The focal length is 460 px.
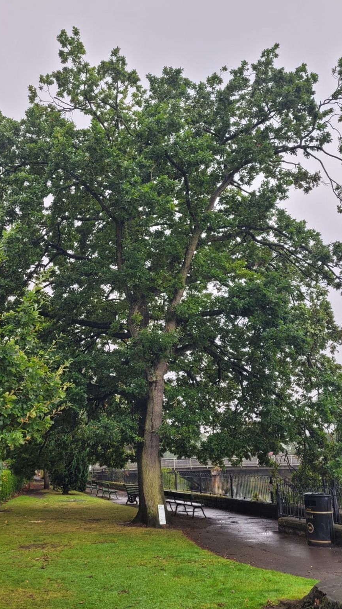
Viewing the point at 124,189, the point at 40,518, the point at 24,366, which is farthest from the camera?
the point at 40,518

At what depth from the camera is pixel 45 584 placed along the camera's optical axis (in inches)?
293

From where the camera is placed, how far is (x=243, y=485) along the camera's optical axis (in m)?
21.0

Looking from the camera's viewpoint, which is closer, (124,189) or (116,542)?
(116,542)

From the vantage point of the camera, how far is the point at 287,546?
36.5ft

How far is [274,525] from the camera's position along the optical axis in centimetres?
1509

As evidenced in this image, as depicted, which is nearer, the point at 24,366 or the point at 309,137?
the point at 24,366

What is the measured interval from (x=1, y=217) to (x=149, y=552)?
991 centimetres

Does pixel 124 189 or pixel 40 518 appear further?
pixel 40 518

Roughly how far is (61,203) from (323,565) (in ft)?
42.2

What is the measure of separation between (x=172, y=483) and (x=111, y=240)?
62.4 feet

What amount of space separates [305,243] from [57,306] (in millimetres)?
9047

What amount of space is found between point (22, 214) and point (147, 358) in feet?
19.3

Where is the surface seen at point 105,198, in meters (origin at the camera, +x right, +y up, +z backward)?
(-2.20, 3.55, -15.52)

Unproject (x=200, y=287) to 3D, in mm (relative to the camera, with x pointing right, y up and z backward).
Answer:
(1172, 679, -18296)

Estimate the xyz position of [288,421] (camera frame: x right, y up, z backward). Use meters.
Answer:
(3.58, -3.55, -14.15)

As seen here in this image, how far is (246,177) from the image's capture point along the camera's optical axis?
750 inches

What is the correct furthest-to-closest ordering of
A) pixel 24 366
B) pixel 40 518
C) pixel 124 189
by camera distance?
pixel 40 518, pixel 124 189, pixel 24 366

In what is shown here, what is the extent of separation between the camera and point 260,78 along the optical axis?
17.5 metres

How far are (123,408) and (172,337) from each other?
147 inches

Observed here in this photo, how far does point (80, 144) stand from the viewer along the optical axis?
1565 centimetres

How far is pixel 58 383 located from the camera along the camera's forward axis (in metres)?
6.88

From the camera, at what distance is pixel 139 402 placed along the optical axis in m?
15.8
